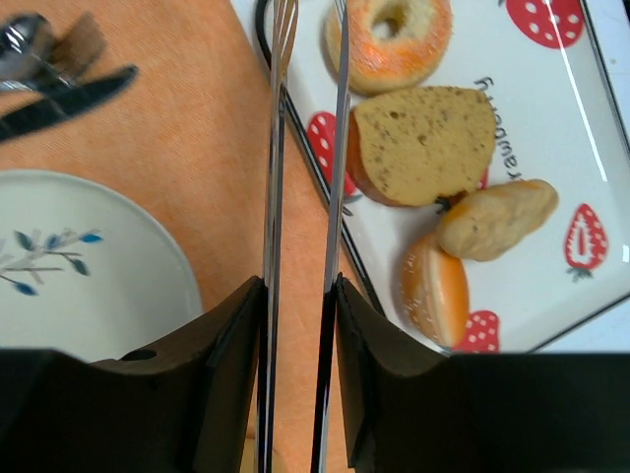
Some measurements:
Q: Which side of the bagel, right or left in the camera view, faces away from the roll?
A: left
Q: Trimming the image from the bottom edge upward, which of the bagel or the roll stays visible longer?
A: the bagel
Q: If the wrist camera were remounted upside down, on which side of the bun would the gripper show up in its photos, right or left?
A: right
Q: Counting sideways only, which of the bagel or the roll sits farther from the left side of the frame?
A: the roll
